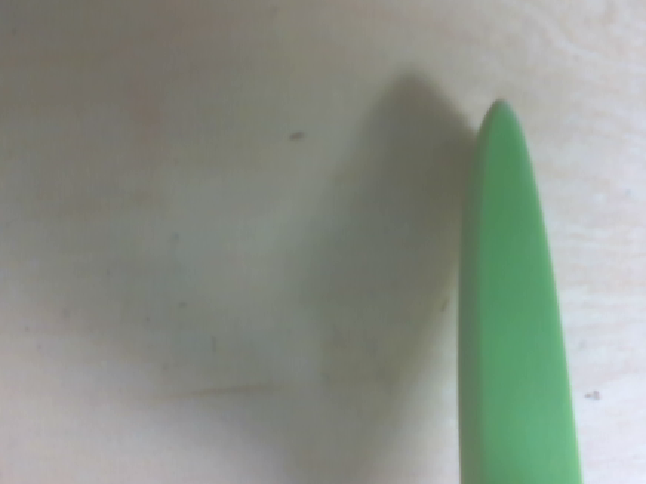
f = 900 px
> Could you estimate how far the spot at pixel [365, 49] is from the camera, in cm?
Roughly 19.0 cm.
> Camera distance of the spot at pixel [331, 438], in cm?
Maybe 19.4 cm.
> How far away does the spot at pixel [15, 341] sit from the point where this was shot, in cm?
Roughly 19.3 cm.
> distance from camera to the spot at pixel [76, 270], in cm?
It's roughly 19.3 cm from the lens.
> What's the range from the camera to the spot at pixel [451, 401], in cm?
Depth: 19.4 cm.
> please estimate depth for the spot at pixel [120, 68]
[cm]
Somewhere near 19.1 cm.
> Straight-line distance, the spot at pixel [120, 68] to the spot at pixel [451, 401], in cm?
I get 10.0 cm.
